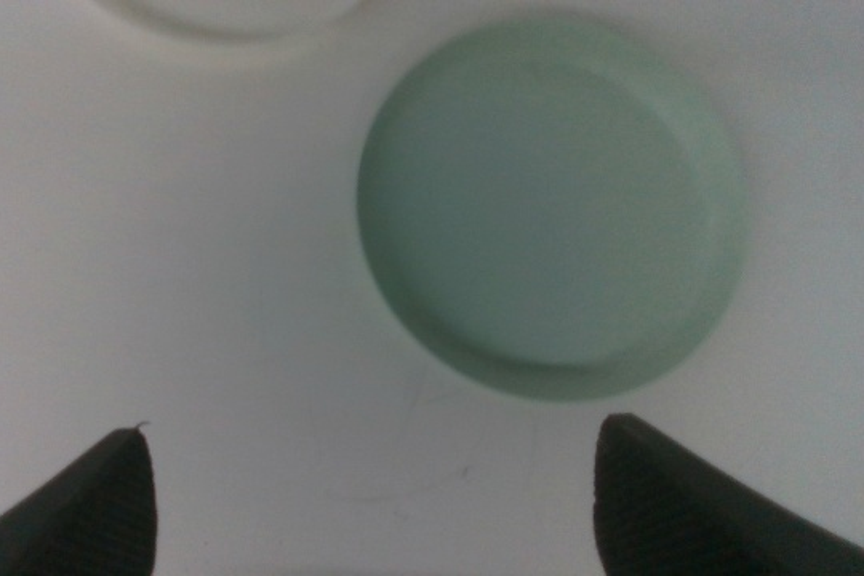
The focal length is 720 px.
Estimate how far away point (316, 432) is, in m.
0.322
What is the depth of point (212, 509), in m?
0.313
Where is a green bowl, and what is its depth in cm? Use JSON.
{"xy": [554, 204], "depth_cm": 35.1}
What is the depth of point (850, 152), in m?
0.371
